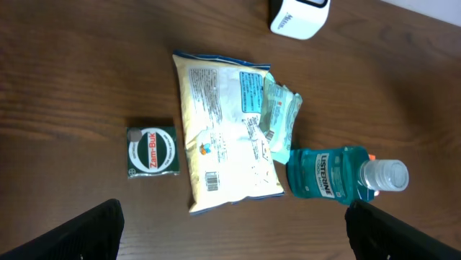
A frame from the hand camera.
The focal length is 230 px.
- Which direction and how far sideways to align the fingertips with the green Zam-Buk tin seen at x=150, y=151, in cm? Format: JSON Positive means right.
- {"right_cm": -10.1}
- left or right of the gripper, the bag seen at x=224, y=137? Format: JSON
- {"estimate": "left"}
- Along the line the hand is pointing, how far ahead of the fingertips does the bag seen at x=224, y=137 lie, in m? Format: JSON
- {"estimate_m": 0.200}
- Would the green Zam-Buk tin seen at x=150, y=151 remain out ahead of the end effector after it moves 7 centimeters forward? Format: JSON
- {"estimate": true}
